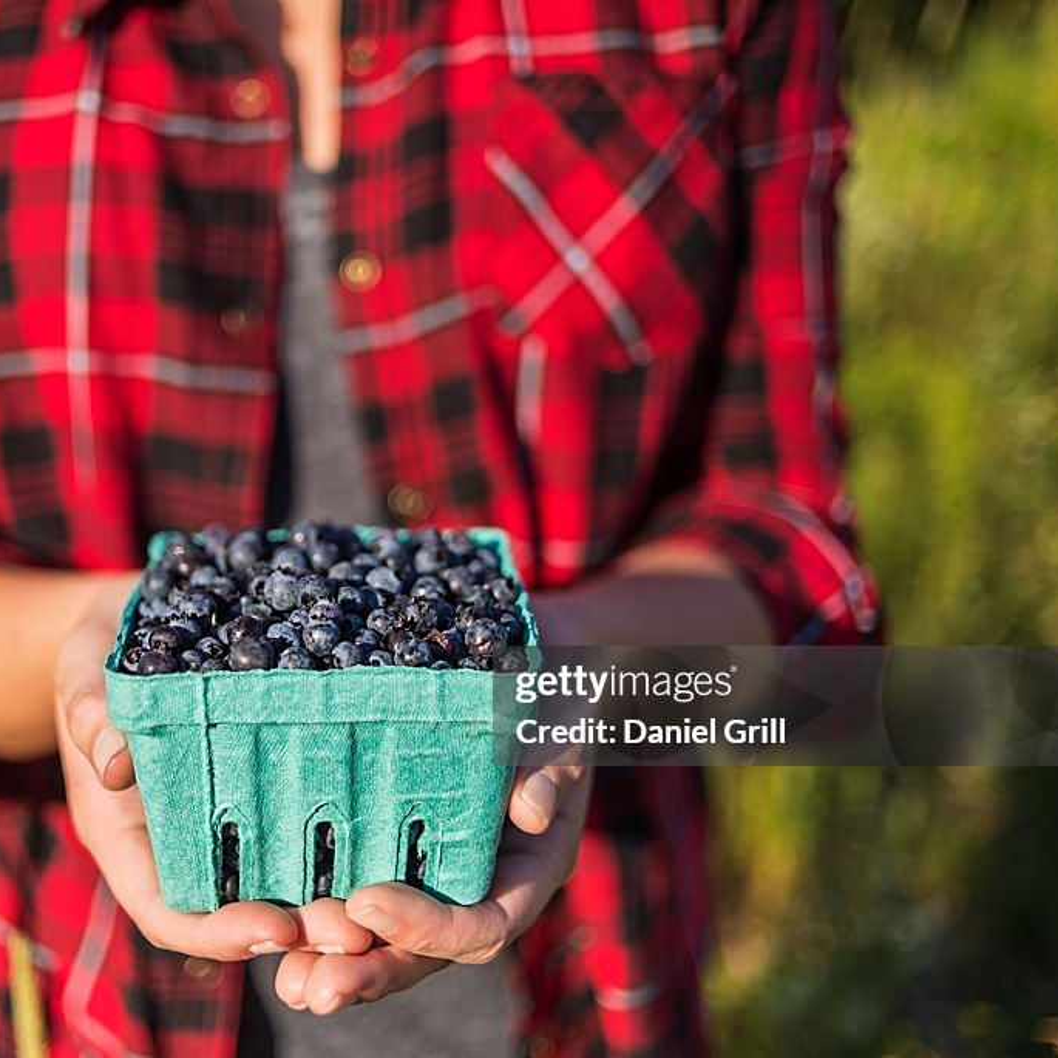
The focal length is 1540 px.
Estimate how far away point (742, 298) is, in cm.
58.2
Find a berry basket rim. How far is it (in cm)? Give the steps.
Location: (312, 683)
Endpoints: (110, 692), (539, 658)
Size in pixels = √((539 - 110)² + (692 - 658)²) = 430 px
Physical size ≈ 11.2 cm
Distance from the camera = focal length · physical size / size in pixels = 1540 · 11.2 / 430 = 40.1 cm
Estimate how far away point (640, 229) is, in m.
0.56
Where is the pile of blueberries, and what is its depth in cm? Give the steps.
Location: (326, 604)
Endpoints: (139, 607), (516, 604)
Size in pixels = √((516 - 139)² + (607 - 604)²) = 377 px
Physical size ≈ 10.5 cm
Distance from the camera = focal length · physical size / size in pixels = 1540 · 10.5 / 377 = 42.9 cm
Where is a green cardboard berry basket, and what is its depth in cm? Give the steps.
Location: (322, 771)
Endpoints: (138, 777), (512, 768)
Size in pixels = √((512 - 138)² + (777 - 768)²) = 374 px
Physical size ≈ 10.1 cm
Distance from the camera = focal length · physical size / size in pixels = 1540 · 10.1 / 374 = 41.6 cm
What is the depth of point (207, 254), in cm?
54.6
